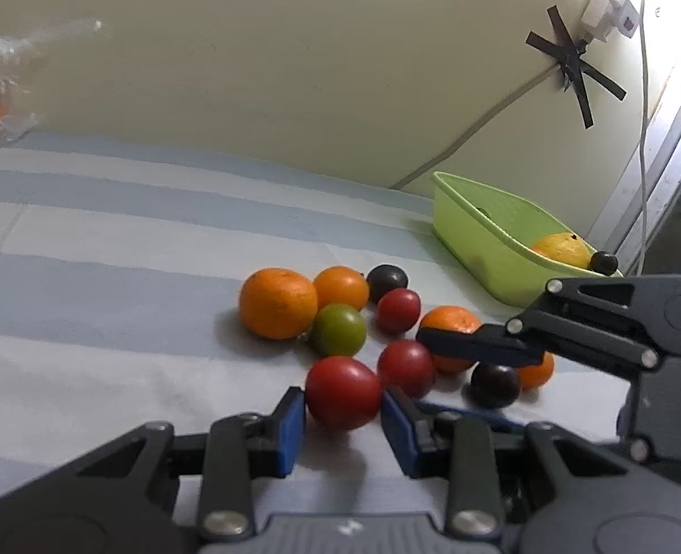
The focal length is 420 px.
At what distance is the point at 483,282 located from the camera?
0.334 metres

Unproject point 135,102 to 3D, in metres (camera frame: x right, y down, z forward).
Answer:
(-0.206, -0.178, 0.363)

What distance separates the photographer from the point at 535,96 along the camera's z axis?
1.596 ft

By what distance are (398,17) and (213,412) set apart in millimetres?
420

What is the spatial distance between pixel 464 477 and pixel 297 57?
418 mm

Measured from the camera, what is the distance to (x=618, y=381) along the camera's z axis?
10.98 inches

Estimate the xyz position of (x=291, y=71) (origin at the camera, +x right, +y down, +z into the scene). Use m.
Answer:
(-0.051, -0.213, 0.396)

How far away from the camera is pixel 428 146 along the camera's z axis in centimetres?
49.5

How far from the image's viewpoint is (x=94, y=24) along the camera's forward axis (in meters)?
0.299

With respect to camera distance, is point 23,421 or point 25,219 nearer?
point 23,421

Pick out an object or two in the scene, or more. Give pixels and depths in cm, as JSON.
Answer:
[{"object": "striped cloth", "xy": [86, 262], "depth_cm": 20.0}, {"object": "dark plum", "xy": [605, 263], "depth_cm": 31.2}, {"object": "red tomato", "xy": [343, 392], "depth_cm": 14.5}, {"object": "orange fruit", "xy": [563, 249], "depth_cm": 33.1}, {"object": "green tomato", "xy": [338, 329], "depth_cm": 19.3}]

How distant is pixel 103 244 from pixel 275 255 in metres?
0.109

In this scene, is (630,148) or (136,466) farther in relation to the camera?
(630,148)

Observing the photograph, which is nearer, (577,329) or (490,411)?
(577,329)

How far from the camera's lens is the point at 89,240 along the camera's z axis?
0.710 feet

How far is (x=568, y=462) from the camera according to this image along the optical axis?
75 mm

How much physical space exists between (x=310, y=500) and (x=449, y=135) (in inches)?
18.26

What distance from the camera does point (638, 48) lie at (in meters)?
0.468
